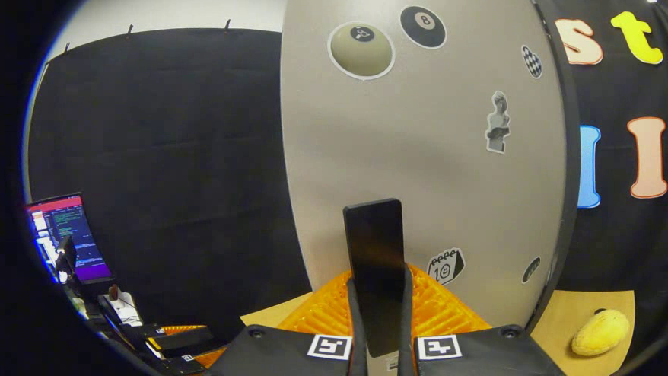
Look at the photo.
What's the as-the-crow-flies distance from the surface at (204,76) to the surface at (306,44)?
Answer:
72.8 cm.
What's the as-the-crow-flies distance from the surface at (244,65) to the surface at (583,231)?
Answer:
131.8 cm.
What's the as-the-crow-flies distance from the surface at (281,341) to the surface at (467,151)?
Answer:
18.4 cm.
Has the surface at (306,44) got more than 20 cm of space between it and the camera? Write 1 for yes and 0 for no.
Answer:
0
What is the depth value of the surface at (358,164)?
Answer:
14.2 cm.
distance camera the surface at (244,65)
Answer:
69.8 cm.
Which object has the greater depth, the surface at (583,231) or the surface at (467,151)?
Answer:
The surface at (583,231).
Depth to the surface at (204,76), please.
Answer:
63.4 cm.
